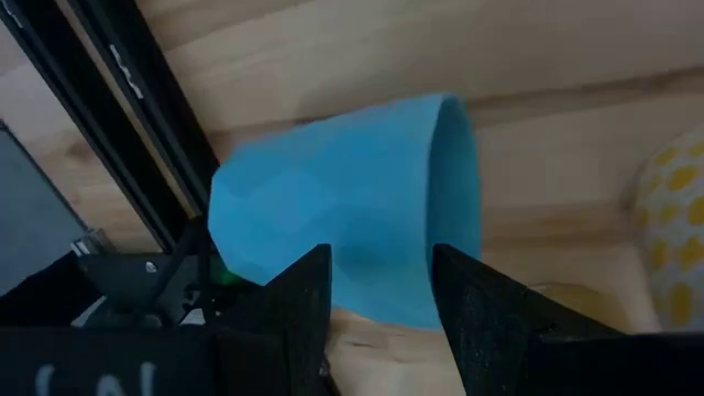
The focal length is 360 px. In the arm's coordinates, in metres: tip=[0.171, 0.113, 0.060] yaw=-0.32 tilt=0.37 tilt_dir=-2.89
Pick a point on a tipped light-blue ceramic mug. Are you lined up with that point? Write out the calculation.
Tipped light-blue ceramic mug: pixel (352, 209)
Where the gripper would land: (387, 263)
Offset right in the picture ≈ -0.014 m
Offset up in the picture ≈ 0.013 m
Picture right, in the arm's axes = (cos(yaw), sin(yaw)) = (cos(-0.32), sin(-0.32)) = (0.949, -0.315)
Picture up, in the arm's axes = (-sin(yaw), cos(yaw)) = (0.315, 0.949)
Move = offset right × picture right + offset up × picture up = -0.014 × (0.949, -0.315) + 0.013 × (0.315, 0.949) = (-0.009, 0.017) m
Goal = tip + move = (0.171, 0.113) + (-0.009, 0.017) = (0.162, 0.130) m
Length of the move = √((-0.009)² + 0.017²) = 0.019 m
Lined up (within 0.02 m)? 0.019 < 0.02, so yes
